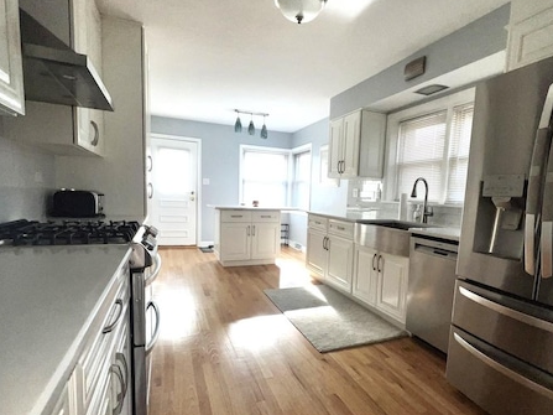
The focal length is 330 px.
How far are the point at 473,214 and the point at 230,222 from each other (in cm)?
355

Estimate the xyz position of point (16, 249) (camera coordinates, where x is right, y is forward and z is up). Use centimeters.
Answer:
(-94, 132, -16)

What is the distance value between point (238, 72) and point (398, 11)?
1911 millimetres

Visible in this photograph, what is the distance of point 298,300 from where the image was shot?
10.8ft

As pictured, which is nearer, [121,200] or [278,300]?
[121,200]

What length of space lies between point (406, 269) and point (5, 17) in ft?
8.27

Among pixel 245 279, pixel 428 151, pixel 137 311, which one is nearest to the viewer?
pixel 137 311

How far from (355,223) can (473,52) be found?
1663 mm

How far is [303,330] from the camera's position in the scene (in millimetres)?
2566

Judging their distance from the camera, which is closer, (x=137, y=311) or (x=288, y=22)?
(x=137, y=311)

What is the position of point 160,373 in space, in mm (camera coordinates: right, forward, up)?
(-685, 1987, -1002)

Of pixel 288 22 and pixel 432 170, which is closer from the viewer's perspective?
pixel 288 22

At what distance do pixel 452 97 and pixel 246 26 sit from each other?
186cm

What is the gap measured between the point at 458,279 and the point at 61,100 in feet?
7.59

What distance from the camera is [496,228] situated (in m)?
1.56

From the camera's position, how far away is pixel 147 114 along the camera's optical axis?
294cm

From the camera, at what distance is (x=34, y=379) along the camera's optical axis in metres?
0.49

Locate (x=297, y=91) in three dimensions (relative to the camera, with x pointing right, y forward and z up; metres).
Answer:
(0.29, 4.26, 1.43)

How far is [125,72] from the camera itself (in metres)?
2.72

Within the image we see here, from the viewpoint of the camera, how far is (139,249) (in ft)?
4.75

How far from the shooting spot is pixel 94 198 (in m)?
2.46

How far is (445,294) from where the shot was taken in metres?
2.02

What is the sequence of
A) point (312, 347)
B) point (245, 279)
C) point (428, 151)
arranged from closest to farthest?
point (312, 347) → point (428, 151) → point (245, 279)
